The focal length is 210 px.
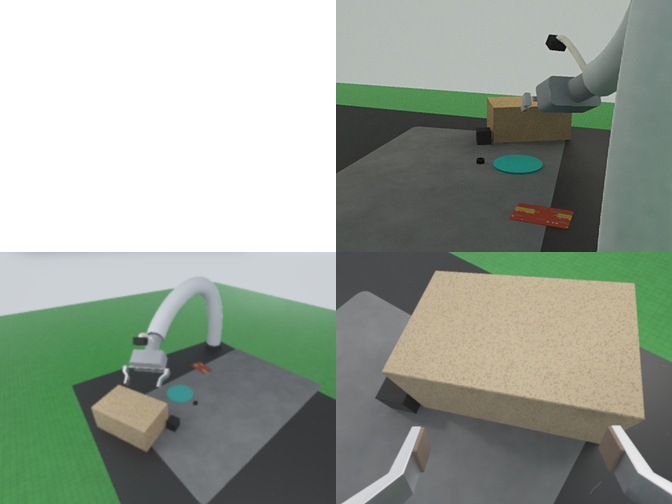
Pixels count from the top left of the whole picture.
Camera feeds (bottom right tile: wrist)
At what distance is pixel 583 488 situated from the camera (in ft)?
0.629

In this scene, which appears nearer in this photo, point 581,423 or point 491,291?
point 581,423

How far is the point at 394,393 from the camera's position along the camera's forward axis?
0.692 feet

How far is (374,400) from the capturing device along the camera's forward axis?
24.5 cm

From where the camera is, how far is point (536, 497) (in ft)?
0.625

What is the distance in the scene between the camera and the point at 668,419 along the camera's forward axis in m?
0.213

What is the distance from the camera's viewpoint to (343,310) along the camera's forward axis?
1.052 ft

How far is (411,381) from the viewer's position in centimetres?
16.5

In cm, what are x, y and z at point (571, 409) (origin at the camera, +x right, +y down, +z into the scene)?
(4.5, 2.2, 14.4)

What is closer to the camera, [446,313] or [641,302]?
[446,313]

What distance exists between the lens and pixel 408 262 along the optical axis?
1.197ft

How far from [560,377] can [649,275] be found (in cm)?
163.8

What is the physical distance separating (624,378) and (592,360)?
23mm

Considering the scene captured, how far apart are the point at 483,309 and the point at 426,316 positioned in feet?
0.169

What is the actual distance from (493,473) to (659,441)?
0.158 meters

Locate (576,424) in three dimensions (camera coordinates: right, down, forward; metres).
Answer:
(0.058, 0.037, 0.171)

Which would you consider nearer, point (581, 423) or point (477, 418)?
point (581, 423)

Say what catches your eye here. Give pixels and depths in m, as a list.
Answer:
- block (396, 397): 0.208 m
- box (525, 352): 0.159 m
